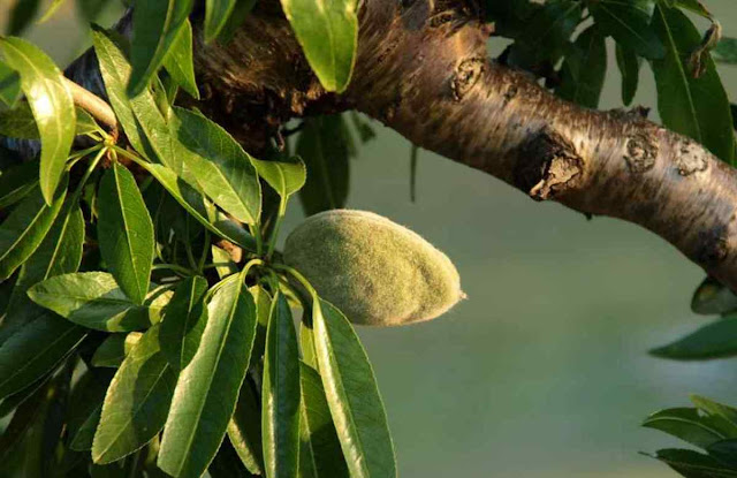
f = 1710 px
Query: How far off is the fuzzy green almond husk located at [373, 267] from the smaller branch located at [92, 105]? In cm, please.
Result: ~6.9 cm.
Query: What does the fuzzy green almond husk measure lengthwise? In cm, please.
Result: ~4.0 cm.
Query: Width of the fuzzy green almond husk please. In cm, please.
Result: ~2.3 cm.
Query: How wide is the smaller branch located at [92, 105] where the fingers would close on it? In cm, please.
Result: ~0.4 cm.
